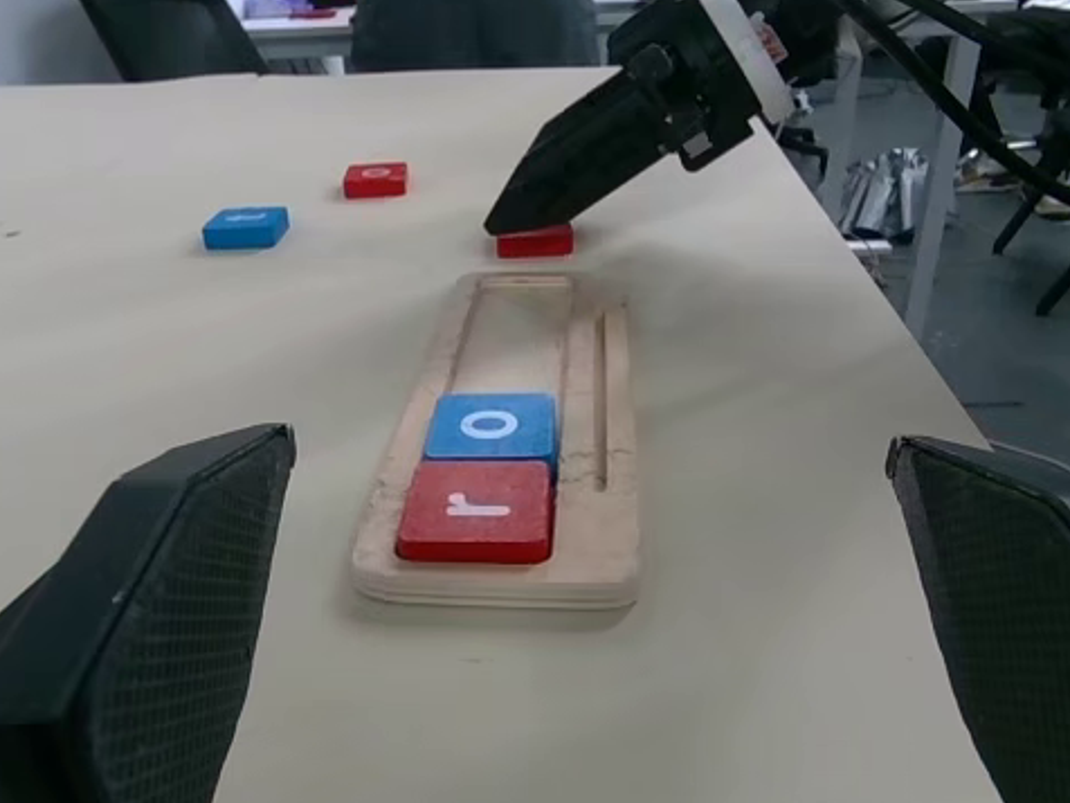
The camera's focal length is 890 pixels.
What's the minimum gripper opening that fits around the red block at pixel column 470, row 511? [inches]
1.2 inches.

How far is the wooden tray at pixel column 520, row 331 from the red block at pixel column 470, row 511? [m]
0.098 meters.

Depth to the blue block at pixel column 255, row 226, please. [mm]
358 millimeters.

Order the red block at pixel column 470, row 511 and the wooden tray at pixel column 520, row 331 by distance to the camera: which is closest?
The red block.

